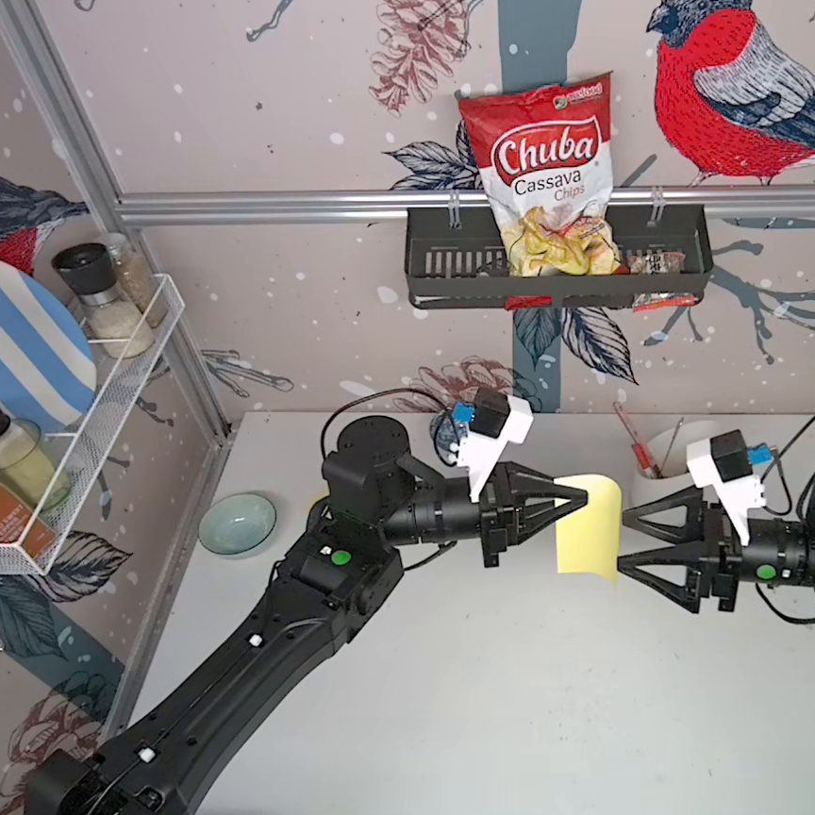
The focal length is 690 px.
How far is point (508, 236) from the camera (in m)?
0.896
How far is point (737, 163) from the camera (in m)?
0.953
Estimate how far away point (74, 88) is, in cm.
84.0
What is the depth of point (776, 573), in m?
0.584
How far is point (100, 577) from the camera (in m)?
0.955
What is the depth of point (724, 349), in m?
1.200
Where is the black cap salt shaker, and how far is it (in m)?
(91, 273), 0.797 m
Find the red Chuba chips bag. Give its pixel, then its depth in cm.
(541, 148), 80.9 cm
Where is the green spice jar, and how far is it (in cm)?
(9, 449), 65.2 cm
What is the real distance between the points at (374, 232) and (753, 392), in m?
0.720
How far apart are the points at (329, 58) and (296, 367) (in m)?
0.509
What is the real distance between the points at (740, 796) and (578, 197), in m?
0.777
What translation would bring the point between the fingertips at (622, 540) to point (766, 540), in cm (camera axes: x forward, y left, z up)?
-5.1, -11.5, 0.5
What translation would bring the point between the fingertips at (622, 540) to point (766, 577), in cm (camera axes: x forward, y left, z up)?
-4.4, -11.7, -2.8
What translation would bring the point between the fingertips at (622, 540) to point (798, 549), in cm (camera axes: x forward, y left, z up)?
-5.7, -13.9, -0.3
